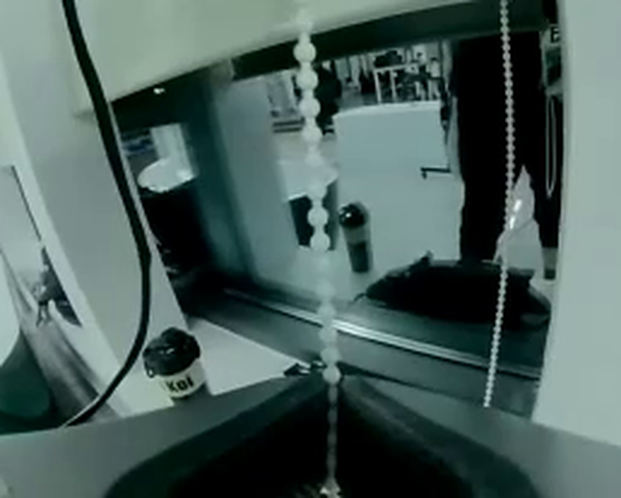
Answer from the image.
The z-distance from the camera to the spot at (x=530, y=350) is 53 cm.
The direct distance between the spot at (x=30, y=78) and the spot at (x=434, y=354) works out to 85 cm.
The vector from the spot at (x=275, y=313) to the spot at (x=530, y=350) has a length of 53 cm.
